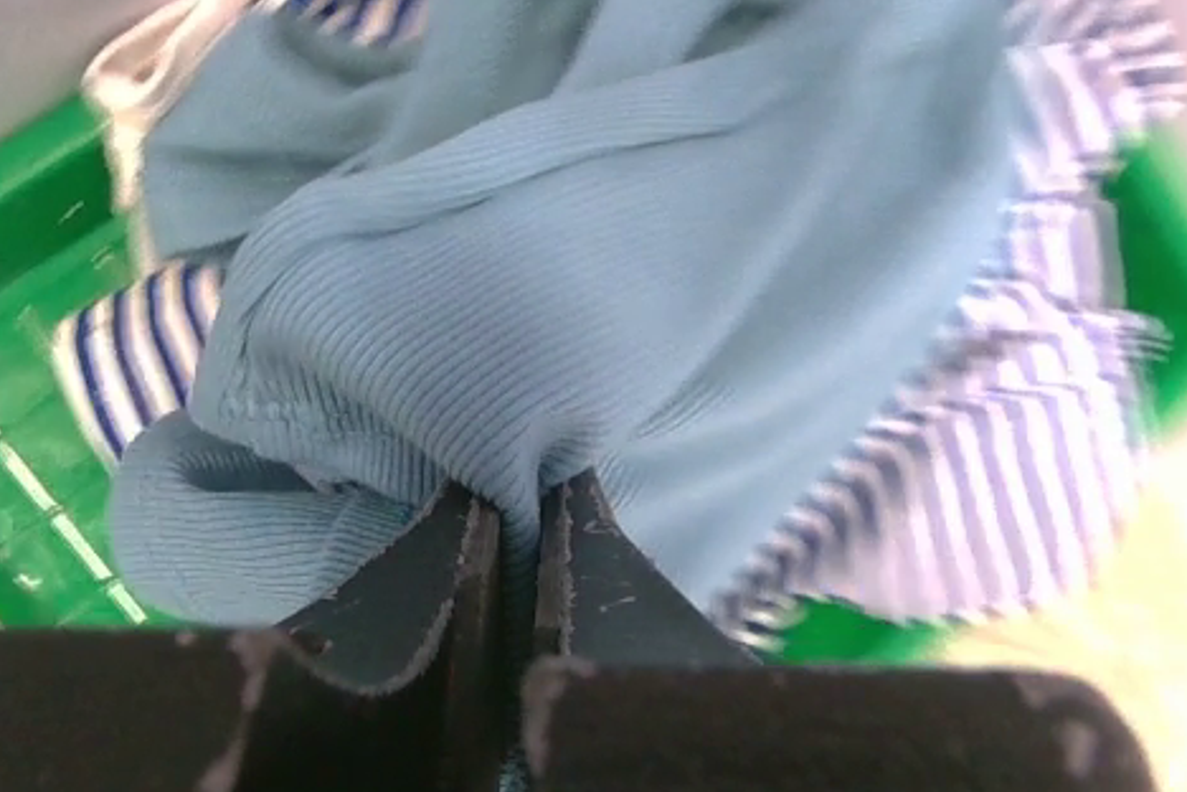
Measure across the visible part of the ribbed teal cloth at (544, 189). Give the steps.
Real size: about 17.5 cm
Edge pixels: (145, 171), (997, 210)
Apparent size = sqrt((997 - 145)^2 + (210 - 171)^2) = 853 px
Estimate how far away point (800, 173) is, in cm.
17.5
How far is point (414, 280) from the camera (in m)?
0.14
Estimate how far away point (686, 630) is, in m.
0.08
